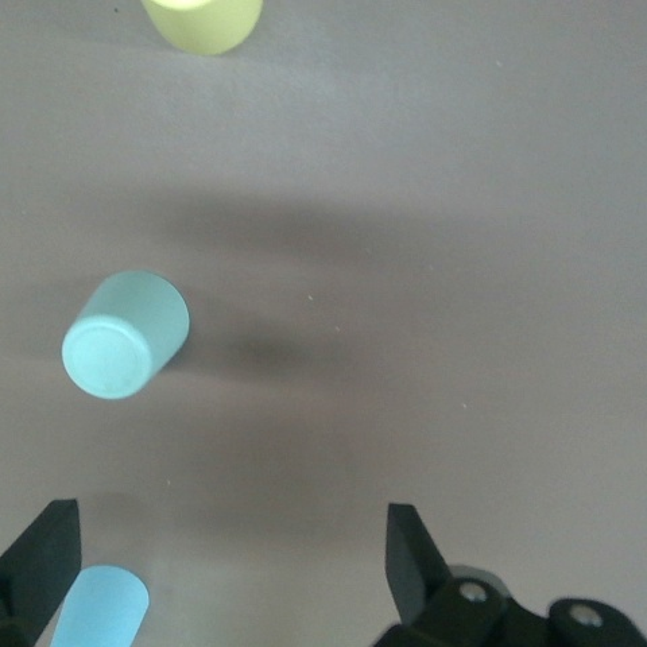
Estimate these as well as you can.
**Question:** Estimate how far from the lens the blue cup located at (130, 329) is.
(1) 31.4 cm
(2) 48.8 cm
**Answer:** (1)

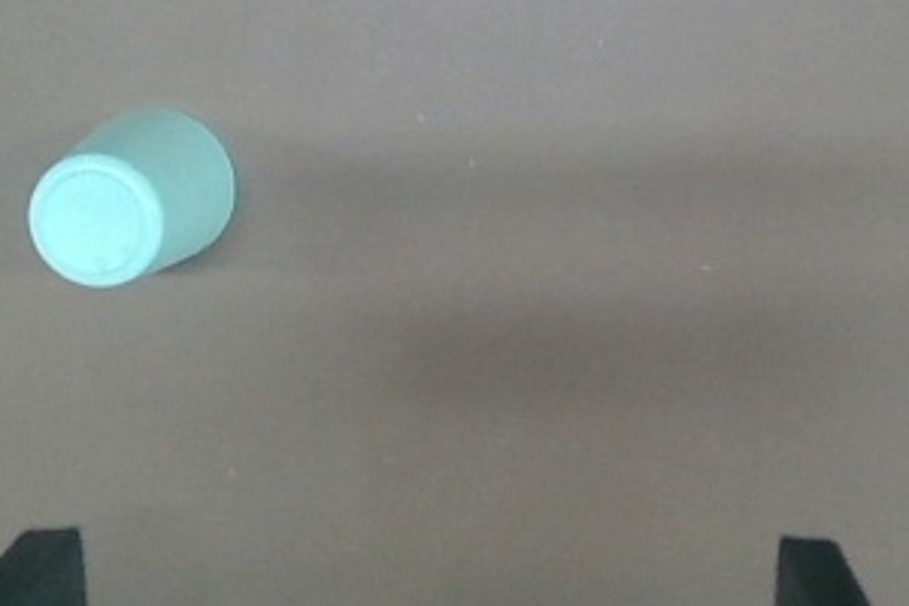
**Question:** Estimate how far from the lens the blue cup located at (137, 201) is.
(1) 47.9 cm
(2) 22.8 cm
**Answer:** (1)

